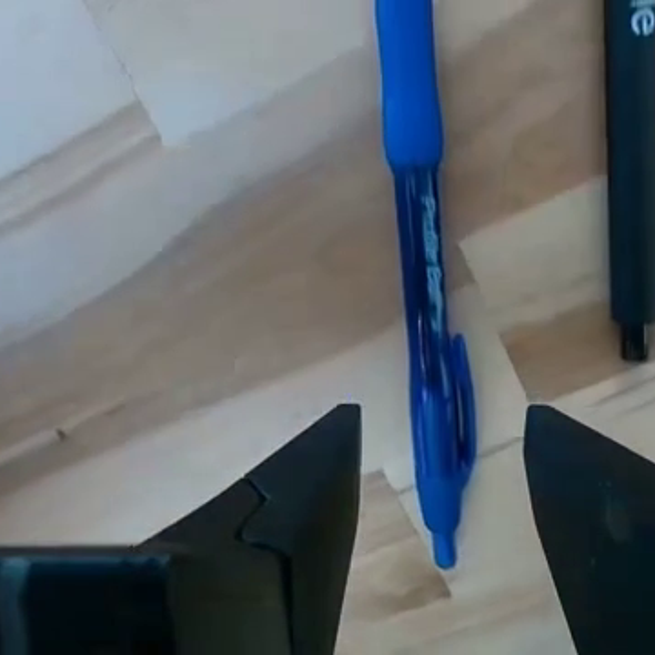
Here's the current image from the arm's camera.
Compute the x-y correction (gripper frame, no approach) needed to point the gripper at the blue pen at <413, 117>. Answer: Left: 0.7 cm, up: 5.6 cm.
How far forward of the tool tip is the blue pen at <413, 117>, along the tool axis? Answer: About 2.5 cm.
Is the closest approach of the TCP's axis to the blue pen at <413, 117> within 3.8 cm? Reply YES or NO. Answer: NO.
